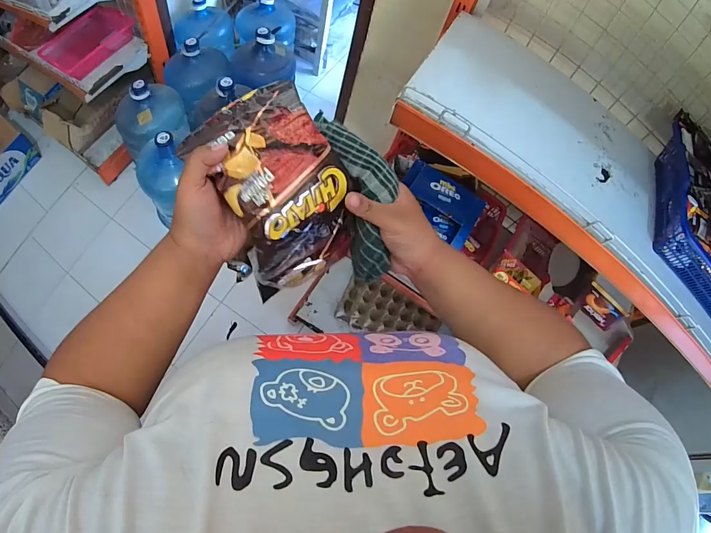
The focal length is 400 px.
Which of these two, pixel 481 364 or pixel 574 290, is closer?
pixel 481 364

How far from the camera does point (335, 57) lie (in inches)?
74.27

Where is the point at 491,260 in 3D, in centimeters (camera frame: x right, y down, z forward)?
(32.4, -1.0, 89.9)

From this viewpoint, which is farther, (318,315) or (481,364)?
(318,315)

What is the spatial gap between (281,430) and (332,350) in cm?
8.8

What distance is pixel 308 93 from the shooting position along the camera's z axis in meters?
1.955

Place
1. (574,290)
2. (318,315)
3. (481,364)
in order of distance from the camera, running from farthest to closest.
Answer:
(318,315) → (574,290) → (481,364)

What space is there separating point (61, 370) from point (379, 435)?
11.03 inches

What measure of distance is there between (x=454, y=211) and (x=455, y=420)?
0.631 metres

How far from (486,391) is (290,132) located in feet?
0.864

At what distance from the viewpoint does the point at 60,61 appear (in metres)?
0.997

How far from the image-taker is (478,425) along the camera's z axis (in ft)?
0.753

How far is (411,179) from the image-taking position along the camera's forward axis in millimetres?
844

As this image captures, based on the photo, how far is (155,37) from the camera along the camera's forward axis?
1158 mm

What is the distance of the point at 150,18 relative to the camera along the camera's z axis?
1.079 m

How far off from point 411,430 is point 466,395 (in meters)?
0.049

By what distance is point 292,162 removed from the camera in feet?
1.092

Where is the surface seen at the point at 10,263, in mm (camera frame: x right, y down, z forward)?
(-1570, 20, 1307)

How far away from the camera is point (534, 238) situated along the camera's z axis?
990mm

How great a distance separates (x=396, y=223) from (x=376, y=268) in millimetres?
57

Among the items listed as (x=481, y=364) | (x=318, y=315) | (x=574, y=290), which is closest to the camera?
(x=481, y=364)

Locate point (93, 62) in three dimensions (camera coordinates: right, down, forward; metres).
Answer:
(-0.943, -0.759, 1.080)

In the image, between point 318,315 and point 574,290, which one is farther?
point 318,315
